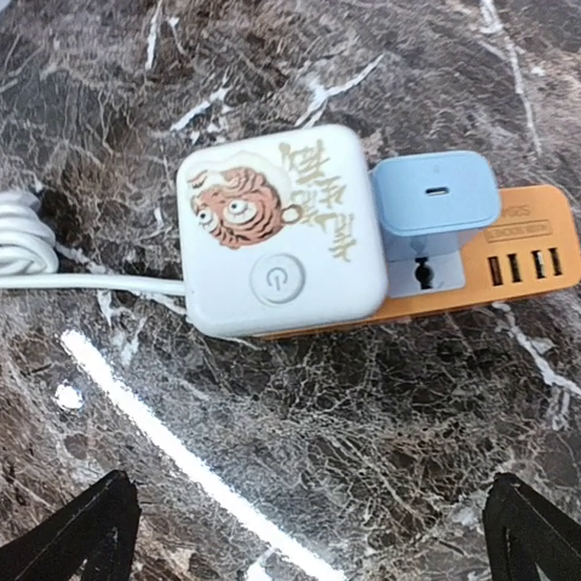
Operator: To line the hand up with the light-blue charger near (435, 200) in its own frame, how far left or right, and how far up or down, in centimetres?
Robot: right 3.9 cm / up 5.9 cm
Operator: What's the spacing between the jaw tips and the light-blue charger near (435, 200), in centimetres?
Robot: 9.6 cm
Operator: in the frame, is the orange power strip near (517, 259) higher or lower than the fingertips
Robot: higher
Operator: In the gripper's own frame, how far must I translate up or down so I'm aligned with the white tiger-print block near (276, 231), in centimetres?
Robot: up 5.4 cm
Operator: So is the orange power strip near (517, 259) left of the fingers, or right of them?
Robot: right
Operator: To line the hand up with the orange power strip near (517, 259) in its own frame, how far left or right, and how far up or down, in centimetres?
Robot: right 8.8 cm / up 2.9 cm
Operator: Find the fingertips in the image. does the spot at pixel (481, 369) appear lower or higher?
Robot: higher
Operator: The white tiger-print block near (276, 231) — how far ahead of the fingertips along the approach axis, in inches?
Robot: 1.7 in
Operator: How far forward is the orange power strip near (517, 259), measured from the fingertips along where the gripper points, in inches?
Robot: 3.7 in
